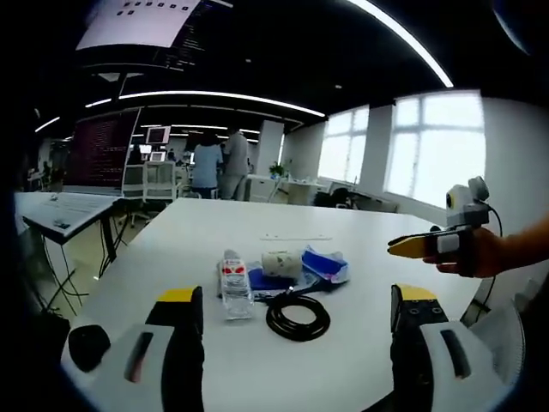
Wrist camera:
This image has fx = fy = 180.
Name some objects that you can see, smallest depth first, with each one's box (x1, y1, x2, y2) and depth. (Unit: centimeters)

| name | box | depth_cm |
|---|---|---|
| coiled black cable | [266, 292, 330, 342] | 26.6 |
| clear plastic bottle | [220, 250, 254, 319] | 28.9 |
| white paper roll | [262, 251, 302, 280] | 37.1 |
| blue plastic package | [248, 262, 295, 290] | 37.5 |
| blue plastic package | [302, 245, 349, 284] | 41.9 |
| white office chair | [143, 161, 177, 202] | 198.6 |
| computer monitor | [146, 126, 171, 144] | 247.0 |
| computer monitor | [150, 152, 166, 161] | 259.3 |
| green potted plant | [269, 162, 284, 179] | 386.6 |

